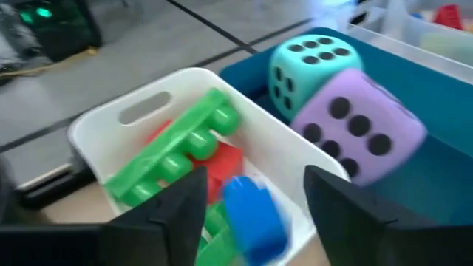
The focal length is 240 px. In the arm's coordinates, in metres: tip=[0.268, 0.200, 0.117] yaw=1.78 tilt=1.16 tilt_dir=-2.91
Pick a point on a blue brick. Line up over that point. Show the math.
Blue brick: pixel (253, 215)
Where the gripper would land: (259, 222)
Offset right in the picture ≈ -0.003 m
Offset up in the picture ≈ 0.004 m
Picture right, in the arm's axes = (cos(yaw), sin(yaw)) = (cos(1.78), sin(1.78)) = (-0.208, 0.978)
Picture up, in the arm's axes = (-sin(yaw), cos(yaw)) = (-0.978, -0.208)
Move = offset right × picture right + offset up × picture up = -0.003 × (-0.208, 0.978) + 0.004 × (-0.978, -0.208) = (-0.003, -0.004) m
Target = tip + move = (0.268, 0.200) + (-0.003, -0.004) = (0.265, 0.196) m
Distance to move = √((-0.003)² + (-0.004)²) = 0.005 m
Already lined up (within 0.02 m)? 0.005 < 0.02, so yes
